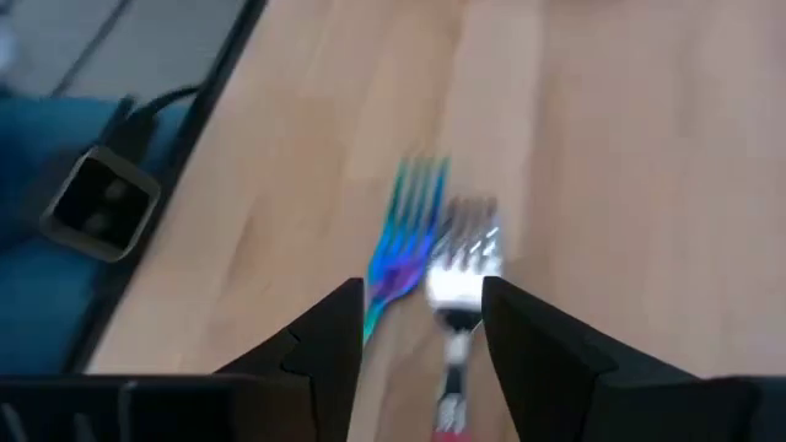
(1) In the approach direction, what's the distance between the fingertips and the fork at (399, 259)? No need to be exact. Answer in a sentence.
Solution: It's 6 centimetres.
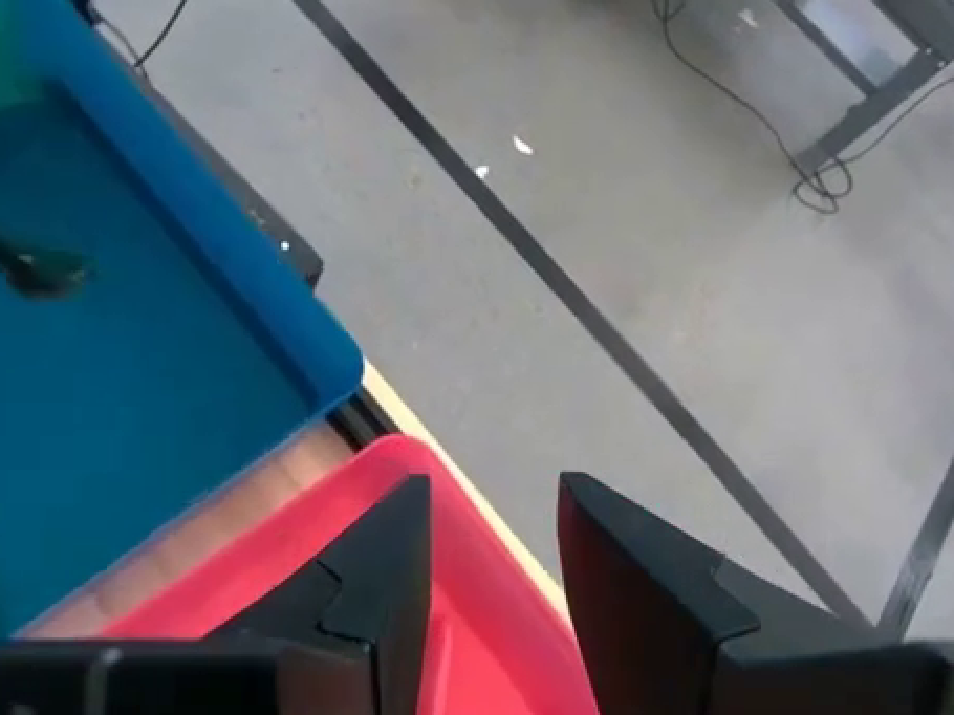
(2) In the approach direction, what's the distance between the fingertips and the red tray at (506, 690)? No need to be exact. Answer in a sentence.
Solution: It's 15 centimetres.
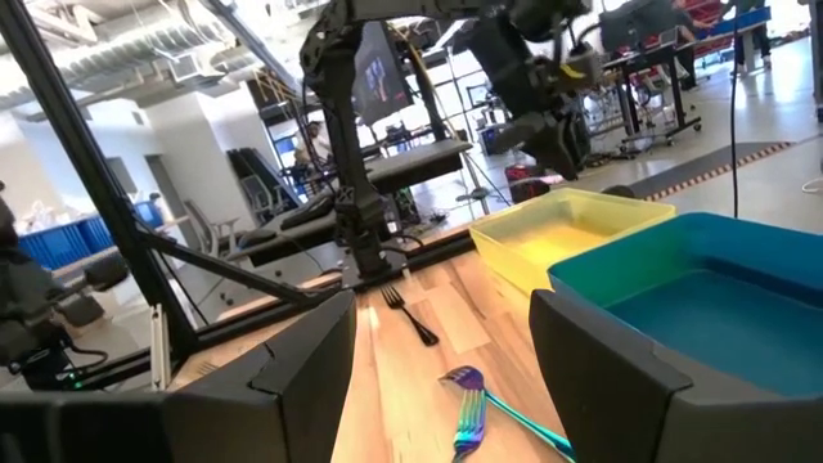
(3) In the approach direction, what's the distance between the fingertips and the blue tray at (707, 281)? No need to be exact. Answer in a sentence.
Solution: It's 30 centimetres.
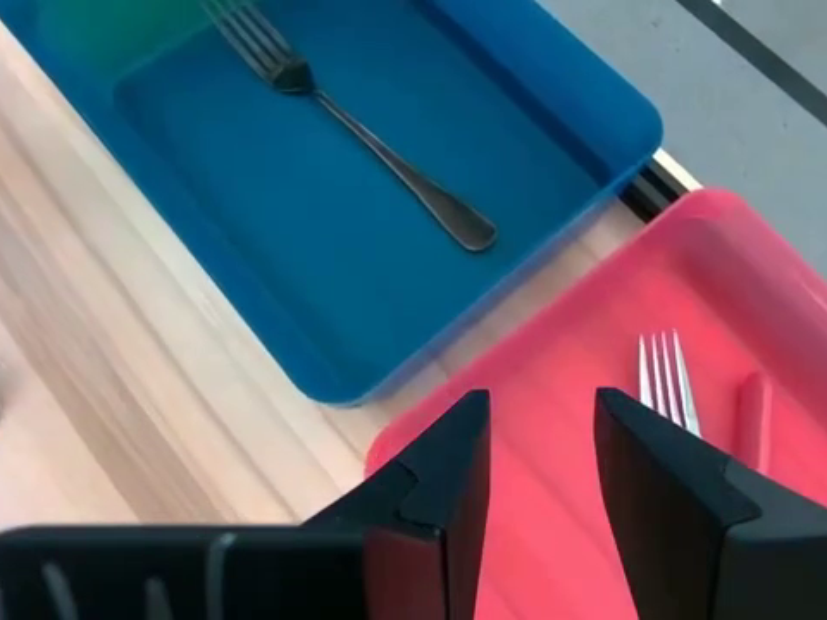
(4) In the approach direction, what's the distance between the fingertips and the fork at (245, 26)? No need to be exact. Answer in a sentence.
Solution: It's 25 centimetres.
